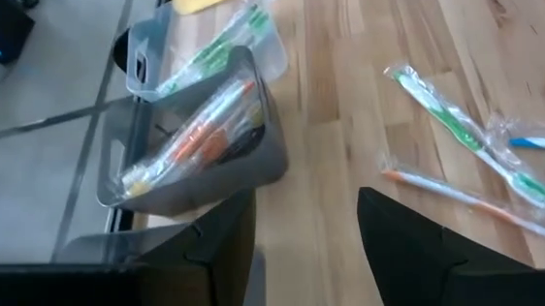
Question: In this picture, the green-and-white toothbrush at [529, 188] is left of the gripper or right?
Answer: Right.

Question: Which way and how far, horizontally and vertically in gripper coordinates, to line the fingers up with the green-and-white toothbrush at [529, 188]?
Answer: 19.6 cm right; 6.3 cm down.

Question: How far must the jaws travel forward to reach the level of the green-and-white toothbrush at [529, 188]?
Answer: 13.8 cm.

